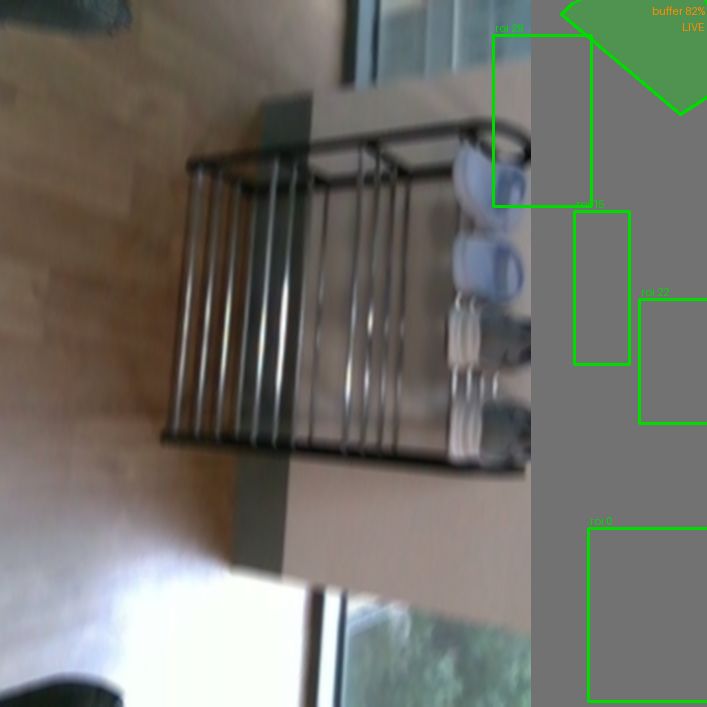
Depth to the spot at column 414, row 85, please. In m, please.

1.31 m

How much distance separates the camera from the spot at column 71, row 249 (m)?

1.13 m

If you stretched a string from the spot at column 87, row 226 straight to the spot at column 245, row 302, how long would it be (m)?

0.39 m

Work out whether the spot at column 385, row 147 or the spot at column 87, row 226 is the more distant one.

the spot at column 385, row 147

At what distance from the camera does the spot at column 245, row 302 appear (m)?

1.45 m

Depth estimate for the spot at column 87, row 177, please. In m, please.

1.15 m

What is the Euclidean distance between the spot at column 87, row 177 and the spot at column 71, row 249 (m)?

0.11 m

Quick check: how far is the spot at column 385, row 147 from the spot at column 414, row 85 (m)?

0.12 m

